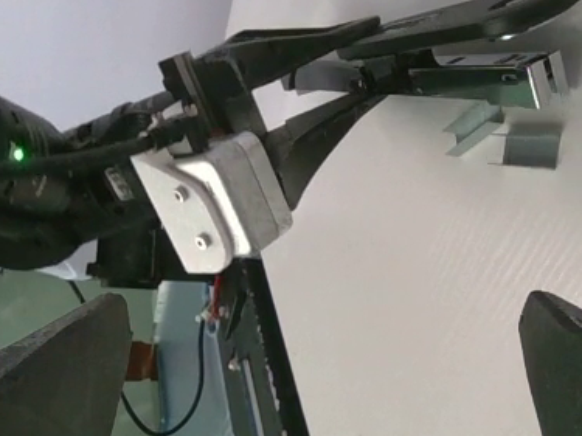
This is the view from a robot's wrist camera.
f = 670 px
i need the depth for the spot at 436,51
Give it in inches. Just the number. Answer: 12.2
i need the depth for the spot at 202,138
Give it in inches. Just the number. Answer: 9.6
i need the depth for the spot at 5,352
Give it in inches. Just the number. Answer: 4.2
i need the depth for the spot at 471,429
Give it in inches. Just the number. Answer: 11.2
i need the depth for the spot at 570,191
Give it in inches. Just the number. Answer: 9.4
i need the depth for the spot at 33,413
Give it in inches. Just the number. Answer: 4.0
